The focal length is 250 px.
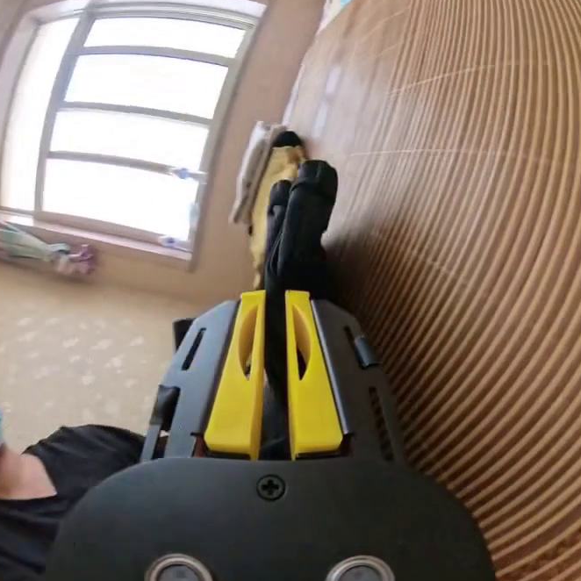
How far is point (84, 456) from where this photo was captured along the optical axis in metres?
0.284

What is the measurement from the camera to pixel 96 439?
13.30 inches

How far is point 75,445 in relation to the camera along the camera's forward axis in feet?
0.974

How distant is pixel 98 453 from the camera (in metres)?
0.308

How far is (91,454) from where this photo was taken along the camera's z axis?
29.8 centimetres
